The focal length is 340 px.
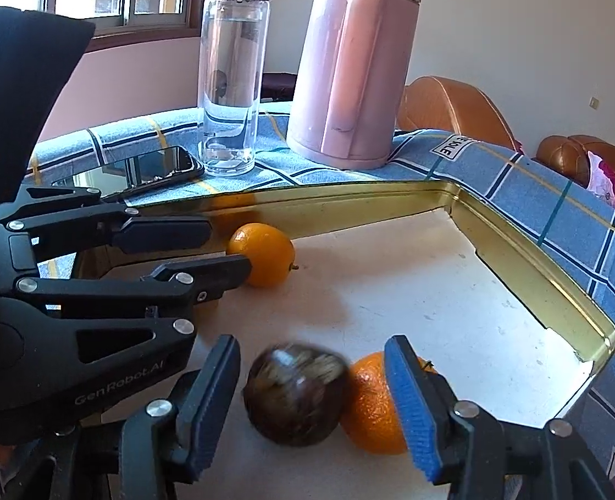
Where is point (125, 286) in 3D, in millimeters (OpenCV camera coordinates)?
(-63, 12, 104)

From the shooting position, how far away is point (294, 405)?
0.367 ft

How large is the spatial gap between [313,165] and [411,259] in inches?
6.69

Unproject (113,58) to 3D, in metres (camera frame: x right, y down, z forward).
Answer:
(-0.834, -0.827, 1.101)

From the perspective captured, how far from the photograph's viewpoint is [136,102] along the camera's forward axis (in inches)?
53.81

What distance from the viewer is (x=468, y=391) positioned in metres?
0.159

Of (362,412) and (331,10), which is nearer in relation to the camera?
(362,412)

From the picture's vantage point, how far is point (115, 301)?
97 millimetres

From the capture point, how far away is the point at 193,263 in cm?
13.8

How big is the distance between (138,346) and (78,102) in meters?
1.427

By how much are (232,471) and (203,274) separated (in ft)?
0.277

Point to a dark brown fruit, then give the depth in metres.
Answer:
[292,394], 0.114 metres

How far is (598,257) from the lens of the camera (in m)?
0.265

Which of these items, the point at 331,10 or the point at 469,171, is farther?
the point at 469,171

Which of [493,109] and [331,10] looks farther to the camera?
[493,109]

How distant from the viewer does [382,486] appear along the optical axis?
0.375 feet

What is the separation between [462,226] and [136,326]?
26.3 cm

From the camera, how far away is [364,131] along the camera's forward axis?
1.189 ft
